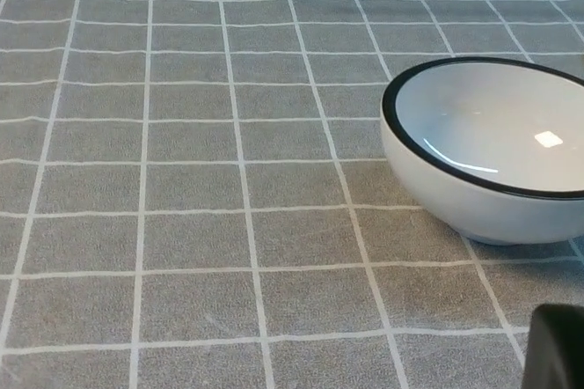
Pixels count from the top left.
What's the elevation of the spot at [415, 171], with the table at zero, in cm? It's 4.5 cm up.
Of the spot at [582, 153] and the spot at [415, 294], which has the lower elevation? The spot at [415, 294] is lower.
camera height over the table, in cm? The camera is at 23.0 cm.
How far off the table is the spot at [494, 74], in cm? It's 4.9 cm up.
